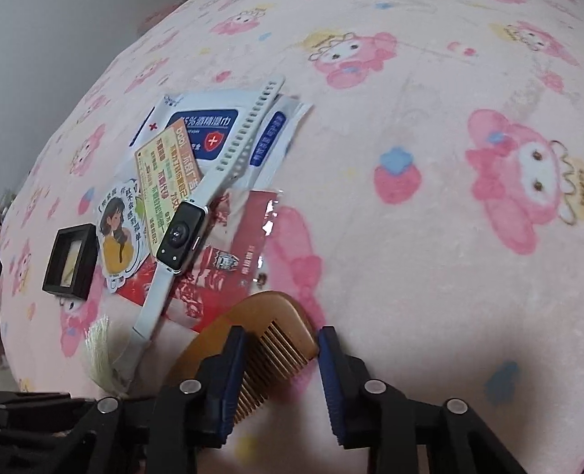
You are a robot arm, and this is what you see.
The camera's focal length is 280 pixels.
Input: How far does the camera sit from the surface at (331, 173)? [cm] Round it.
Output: 15 centimeters.
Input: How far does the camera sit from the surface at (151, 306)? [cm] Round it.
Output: 16 centimeters.
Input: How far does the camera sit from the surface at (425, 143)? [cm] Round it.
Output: 13 centimeters.
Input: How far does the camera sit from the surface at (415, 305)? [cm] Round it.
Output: 11 centimeters.
